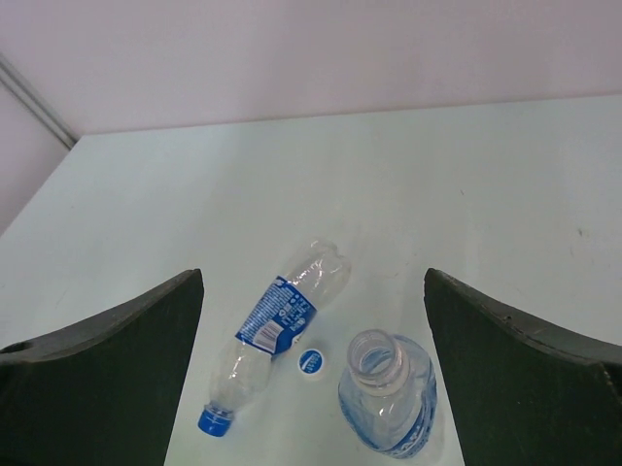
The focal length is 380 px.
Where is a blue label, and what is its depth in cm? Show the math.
Location: (284, 313)
Opposite edges: (257, 348), (298, 292)
Size in the image = √((298 - 257)² + (348 - 292)²) = 69 px
True size ≈ 6.9 cm
Depth = focal length · true size / size in the image = 380 · 6.9 / 69 = 38.0 cm
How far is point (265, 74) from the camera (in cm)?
62.6
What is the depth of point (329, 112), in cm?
66.0
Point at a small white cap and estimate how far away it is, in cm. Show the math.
Location: (312, 361)
Opposite edges: (312, 349), (312, 379)
Size in the image = 379 - 349 = 30 px
True size ≈ 3.0 cm
Depth = focal length · true size / size in the image = 380 · 3.0 / 30 = 38.0 cm
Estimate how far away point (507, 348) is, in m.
0.084
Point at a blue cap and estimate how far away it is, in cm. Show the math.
Location: (215, 421)
Opposite edges: (201, 414), (228, 427)
Size in the image = √((228 - 201)² + (427 - 414)²) = 30 px
True size ≈ 3.0 cm
Depth = focal length · true size / size in the image = 380 · 3.0 / 30 = 38.0 cm
